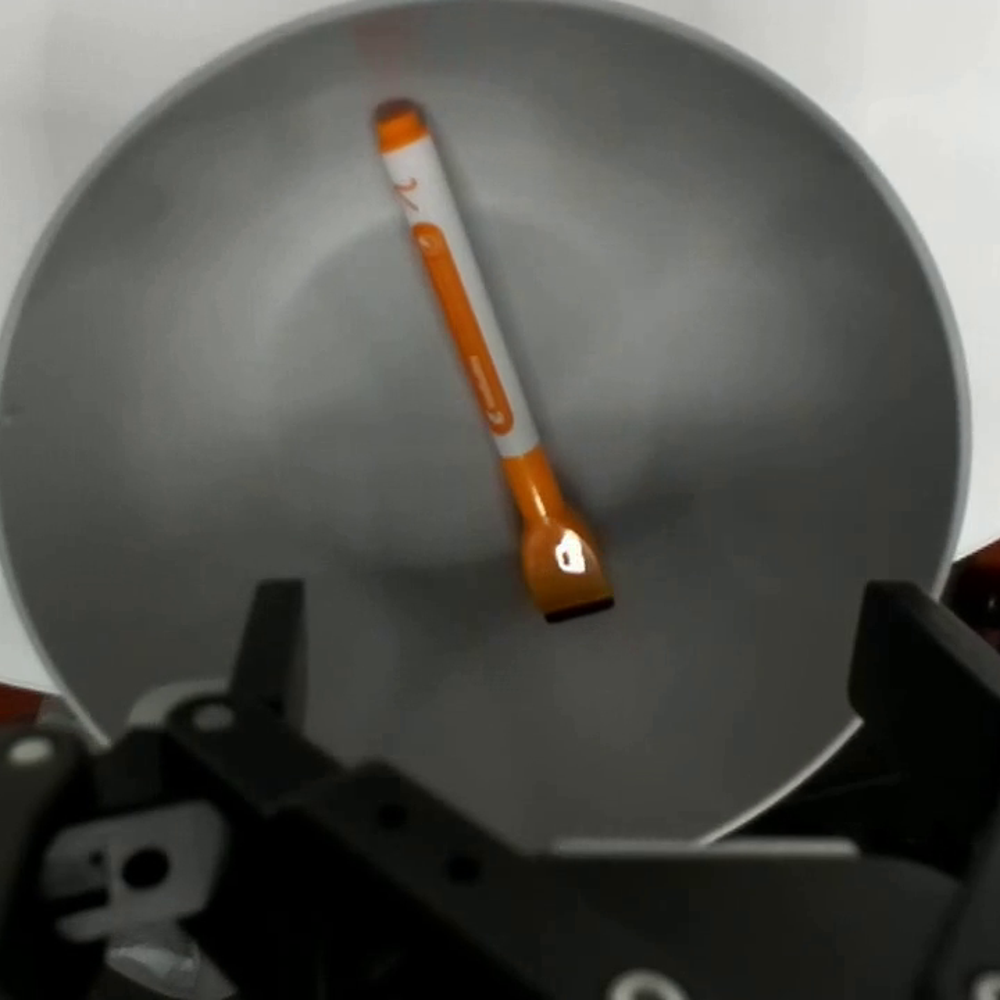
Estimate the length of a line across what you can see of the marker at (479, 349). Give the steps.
True size: about 11.2 cm
Edge pixels: (387, 103), (578, 614)
Apparent size = sqrt((578 - 387)^2 + (614 - 103)^2) = 546 px
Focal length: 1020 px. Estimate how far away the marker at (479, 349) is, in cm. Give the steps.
Distance = focal length * true size / apparent size = 1020 * 11.2 / 546 = 20.9 cm
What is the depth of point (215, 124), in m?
0.168
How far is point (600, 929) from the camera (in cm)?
7.5
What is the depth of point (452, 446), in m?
0.229
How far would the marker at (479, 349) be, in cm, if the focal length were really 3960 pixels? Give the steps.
Distance = focal length * true size / apparent size = 3960 * 11.2 / 546 = 81.2 cm
